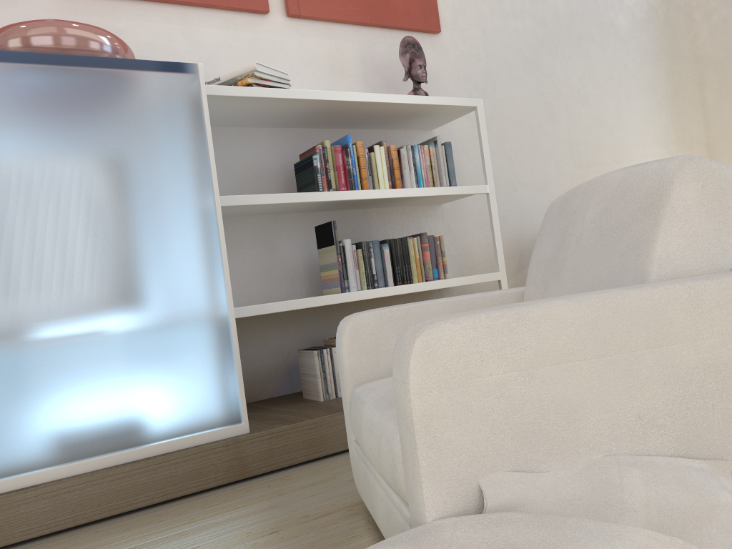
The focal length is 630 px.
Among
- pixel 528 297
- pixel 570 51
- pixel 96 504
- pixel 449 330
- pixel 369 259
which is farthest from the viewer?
pixel 570 51

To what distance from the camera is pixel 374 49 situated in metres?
3.61

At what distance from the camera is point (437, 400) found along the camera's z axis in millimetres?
1085

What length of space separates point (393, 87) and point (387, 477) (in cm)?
277

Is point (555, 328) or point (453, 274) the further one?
point (453, 274)

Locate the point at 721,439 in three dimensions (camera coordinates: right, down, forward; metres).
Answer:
(0.66, 0.31, 1.18)

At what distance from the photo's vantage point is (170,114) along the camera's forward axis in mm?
2305

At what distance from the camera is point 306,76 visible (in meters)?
3.37

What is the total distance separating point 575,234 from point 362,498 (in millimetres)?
932

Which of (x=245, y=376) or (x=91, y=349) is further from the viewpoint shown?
(x=245, y=376)

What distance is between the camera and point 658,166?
1.43 m

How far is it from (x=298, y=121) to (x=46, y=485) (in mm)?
1992

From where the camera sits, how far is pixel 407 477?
1157 mm

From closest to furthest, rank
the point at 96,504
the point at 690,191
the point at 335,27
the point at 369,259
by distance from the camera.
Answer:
the point at 690,191 < the point at 96,504 < the point at 369,259 < the point at 335,27

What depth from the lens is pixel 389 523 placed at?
4.59 ft

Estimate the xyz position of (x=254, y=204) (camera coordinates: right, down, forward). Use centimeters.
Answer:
(-47, -30, 268)

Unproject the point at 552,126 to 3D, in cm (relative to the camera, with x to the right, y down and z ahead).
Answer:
(127, -101, 430)

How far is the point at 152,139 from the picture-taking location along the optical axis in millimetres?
2266

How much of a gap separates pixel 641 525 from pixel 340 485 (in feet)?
4.01

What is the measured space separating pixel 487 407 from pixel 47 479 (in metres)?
1.58

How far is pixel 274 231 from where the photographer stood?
321 centimetres

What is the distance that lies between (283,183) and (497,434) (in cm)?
237
